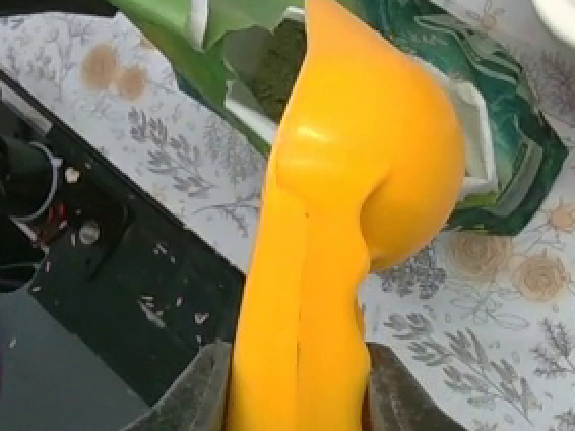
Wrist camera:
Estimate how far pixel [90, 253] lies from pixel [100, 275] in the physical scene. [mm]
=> 20
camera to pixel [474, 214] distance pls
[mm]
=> 450
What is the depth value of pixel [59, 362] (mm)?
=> 644
